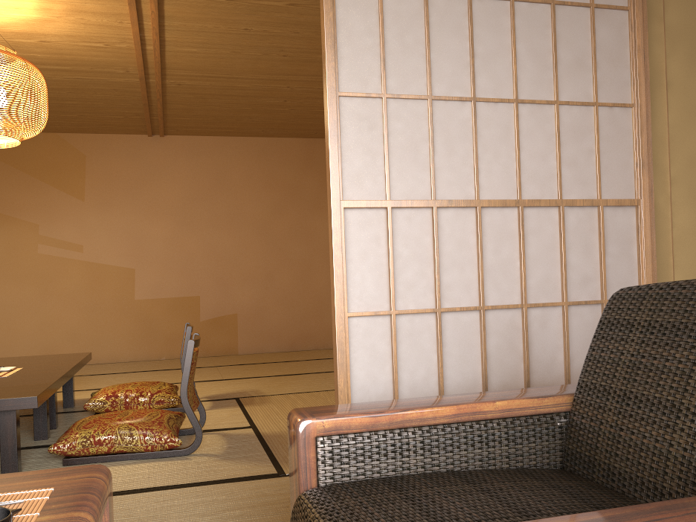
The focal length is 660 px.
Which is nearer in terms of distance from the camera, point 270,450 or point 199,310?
point 270,450

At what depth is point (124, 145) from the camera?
729cm

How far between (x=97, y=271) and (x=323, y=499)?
657cm

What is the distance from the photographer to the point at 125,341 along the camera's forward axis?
721cm

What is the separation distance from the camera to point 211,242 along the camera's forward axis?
24.6 feet

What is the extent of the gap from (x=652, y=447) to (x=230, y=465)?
2116mm

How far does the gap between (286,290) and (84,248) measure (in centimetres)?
225

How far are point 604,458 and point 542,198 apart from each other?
223cm

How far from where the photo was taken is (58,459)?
310cm

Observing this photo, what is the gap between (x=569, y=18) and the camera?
3683mm

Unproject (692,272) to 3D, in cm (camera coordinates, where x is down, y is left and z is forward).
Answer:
(4, -110, 210)

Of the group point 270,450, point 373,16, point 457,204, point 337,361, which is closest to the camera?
point 337,361

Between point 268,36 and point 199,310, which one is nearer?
point 268,36

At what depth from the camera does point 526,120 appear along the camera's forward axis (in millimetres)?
3414

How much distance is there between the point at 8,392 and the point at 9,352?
4.50 m

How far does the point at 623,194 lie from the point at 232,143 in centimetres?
511

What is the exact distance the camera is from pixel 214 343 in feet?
24.5

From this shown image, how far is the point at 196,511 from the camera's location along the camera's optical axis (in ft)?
7.54

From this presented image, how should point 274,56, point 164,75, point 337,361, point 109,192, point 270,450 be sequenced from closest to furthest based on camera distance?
1. point 337,361
2. point 270,450
3. point 274,56
4. point 164,75
5. point 109,192

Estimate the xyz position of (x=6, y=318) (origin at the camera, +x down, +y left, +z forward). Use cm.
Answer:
(61, 359, 691)

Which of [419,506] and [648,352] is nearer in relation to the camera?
[419,506]

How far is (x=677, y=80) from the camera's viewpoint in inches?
83.1

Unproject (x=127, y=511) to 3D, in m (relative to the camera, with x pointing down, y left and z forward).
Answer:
(0.89, 0.79, 2.33)
